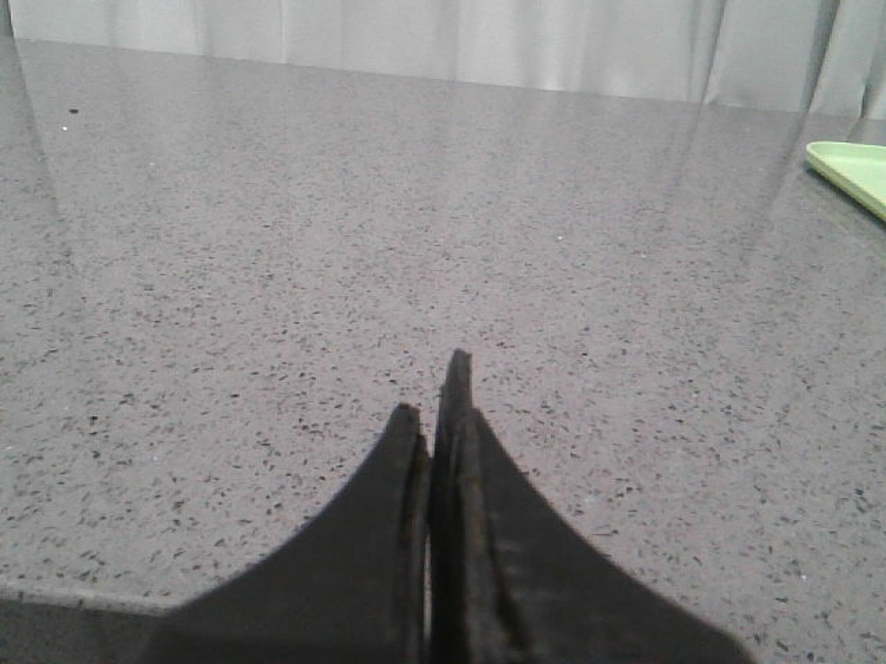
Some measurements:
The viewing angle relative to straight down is 58 degrees.
